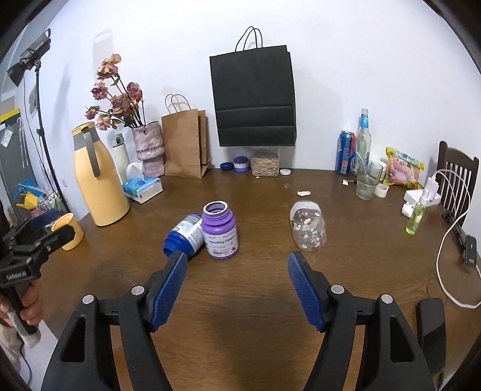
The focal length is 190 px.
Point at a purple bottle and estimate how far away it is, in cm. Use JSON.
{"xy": [219, 228], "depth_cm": 30.8}
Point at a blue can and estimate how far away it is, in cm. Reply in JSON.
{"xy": [346, 143], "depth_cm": 55.8}
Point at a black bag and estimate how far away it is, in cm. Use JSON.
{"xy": [252, 83], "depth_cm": 46.4}
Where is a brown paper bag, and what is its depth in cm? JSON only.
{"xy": [184, 129], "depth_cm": 64.1}
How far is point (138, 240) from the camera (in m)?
0.40
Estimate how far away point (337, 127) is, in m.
0.58
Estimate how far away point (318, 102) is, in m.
0.55
